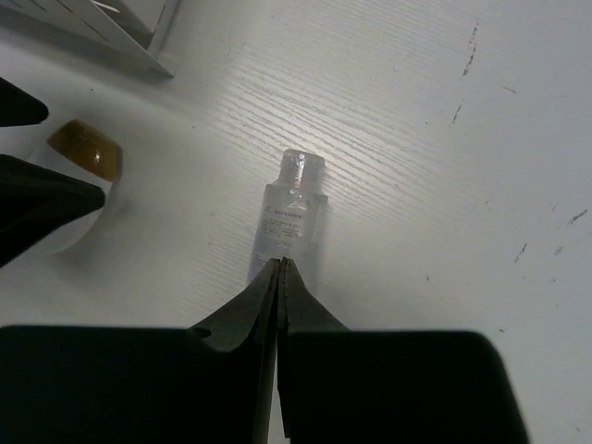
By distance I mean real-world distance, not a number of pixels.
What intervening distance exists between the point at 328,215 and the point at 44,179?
6.58 inches

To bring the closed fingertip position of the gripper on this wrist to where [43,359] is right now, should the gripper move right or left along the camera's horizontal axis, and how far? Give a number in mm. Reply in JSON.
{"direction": "left", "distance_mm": 16}

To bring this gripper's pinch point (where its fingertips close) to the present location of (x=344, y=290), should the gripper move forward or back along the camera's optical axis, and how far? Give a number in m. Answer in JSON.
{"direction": "forward", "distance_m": 0.108}

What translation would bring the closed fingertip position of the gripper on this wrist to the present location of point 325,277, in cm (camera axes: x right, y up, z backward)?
(2.7, -1.9, -10.8)

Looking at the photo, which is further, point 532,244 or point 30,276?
point 30,276

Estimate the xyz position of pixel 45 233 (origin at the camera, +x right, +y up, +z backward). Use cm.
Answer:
(-13.7, -0.3, -19.6)

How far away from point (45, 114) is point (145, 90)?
66mm

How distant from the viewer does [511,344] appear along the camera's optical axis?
0.818ft

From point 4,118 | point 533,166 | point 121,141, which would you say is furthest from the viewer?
point 121,141

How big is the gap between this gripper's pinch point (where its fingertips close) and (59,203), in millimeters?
129

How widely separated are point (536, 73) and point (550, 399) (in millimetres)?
223

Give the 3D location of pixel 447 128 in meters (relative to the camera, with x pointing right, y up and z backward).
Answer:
(0.103, 0.068, -0.247)

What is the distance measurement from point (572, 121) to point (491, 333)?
153 millimetres

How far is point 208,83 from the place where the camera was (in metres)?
0.259

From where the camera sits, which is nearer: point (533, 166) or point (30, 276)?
point (533, 166)

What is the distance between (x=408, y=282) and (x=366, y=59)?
6.20 inches

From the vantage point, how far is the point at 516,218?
0.805ft

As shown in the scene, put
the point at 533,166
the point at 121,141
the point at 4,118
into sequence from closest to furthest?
the point at 4,118 → the point at 533,166 → the point at 121,141

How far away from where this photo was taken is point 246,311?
0.299 ft

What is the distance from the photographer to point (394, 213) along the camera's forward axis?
252 millimetres

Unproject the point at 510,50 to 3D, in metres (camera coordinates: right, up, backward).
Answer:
(0.144, 0.119, -0.241)

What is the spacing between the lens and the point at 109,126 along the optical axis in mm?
266

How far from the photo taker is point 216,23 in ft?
0.841

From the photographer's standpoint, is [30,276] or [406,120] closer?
[406,120]

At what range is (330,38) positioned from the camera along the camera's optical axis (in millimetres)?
250

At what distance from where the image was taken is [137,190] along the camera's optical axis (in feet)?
0.874

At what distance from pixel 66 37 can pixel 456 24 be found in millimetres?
280
